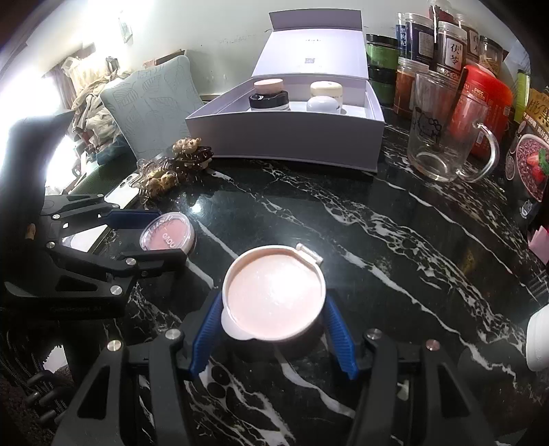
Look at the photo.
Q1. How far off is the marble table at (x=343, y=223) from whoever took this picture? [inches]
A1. Around 6.4 in.

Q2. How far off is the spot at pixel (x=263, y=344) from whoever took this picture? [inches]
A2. Around 4.6 in.

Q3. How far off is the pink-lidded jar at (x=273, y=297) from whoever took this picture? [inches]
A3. Around 4.5 in.

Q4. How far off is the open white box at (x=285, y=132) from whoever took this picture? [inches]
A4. Around 7.7 in.

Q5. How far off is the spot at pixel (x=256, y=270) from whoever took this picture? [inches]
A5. Around 5.0 in.

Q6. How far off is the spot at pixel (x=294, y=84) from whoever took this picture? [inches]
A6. Around 12.7 in.

